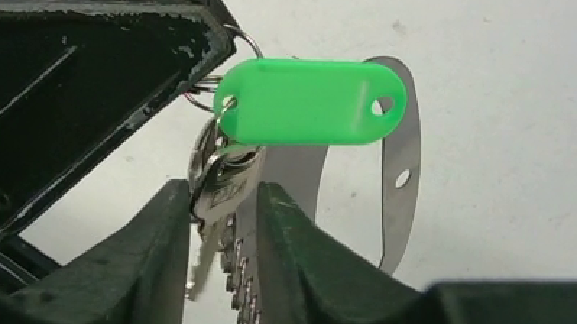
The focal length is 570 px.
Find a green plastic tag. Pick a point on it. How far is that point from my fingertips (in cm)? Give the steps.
Where the fingertips would meet: at (221, 193), depth ~ 14.9 cm
Green plastic tag: at (291, 101), depth ~ 13.4 cm
Forward = object depth - fingertip depth = 13.4 - 14.9 = -1.5 cm
Right of the fingertips ~ 1.7 cm
Down from the fingertips ~ -2.3 cm
Total distance = sqrt(forward**2 + right**2 + down**2) = sqrt((-1.5)**2 + 1.7**2 + (-2.3)**2) = 3.2 cm
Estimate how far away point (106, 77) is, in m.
0.137
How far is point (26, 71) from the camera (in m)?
0.138
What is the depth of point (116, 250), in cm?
9.5
